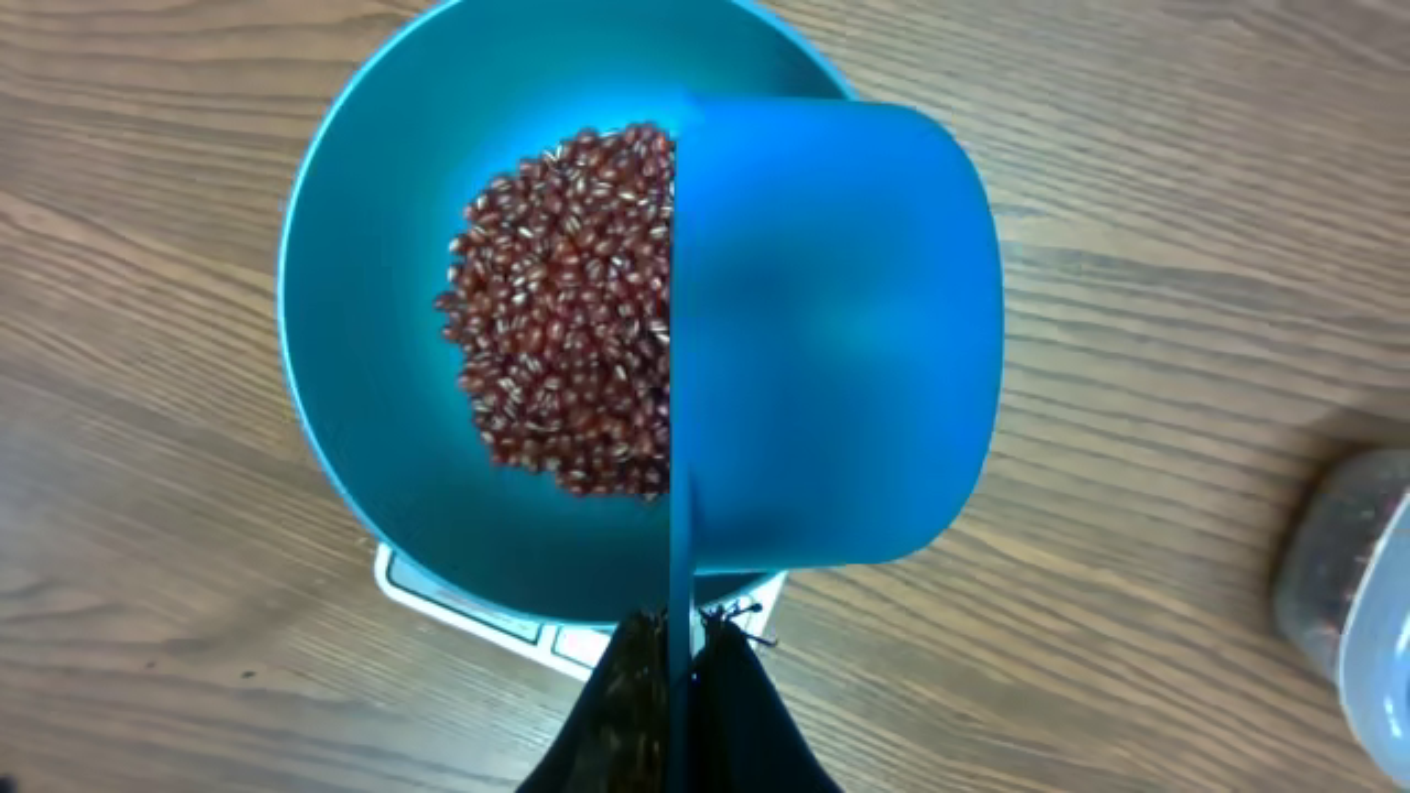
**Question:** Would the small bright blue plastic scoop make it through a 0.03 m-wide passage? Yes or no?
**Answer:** no

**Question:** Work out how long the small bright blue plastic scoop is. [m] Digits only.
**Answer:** 0.066

